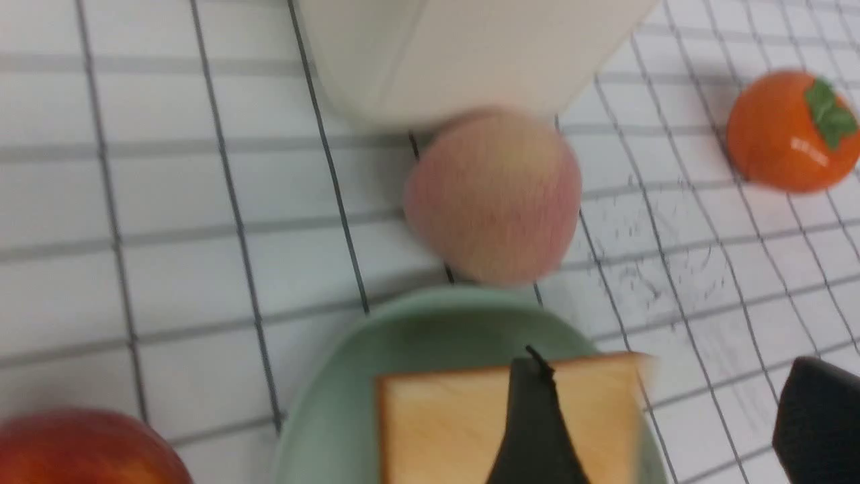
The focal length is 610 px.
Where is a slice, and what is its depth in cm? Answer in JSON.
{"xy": [443, 409], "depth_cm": 24.4}
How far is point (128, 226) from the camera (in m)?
0.249
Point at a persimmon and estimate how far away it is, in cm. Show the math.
Position in the image: (793, 136)
Endpoints: (793, 70), (793, 191)
Span in the image = 191 - 70 = 121 px
Physical span ≈ 7.7 cm
Distance from the camera = focal length · physical span / span in the image = 610 · 7.7 / 121 = 38.8 cm
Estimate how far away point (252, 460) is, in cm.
24.0
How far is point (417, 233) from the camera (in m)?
0.290
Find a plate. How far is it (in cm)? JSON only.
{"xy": [449, 328], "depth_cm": 28.7}
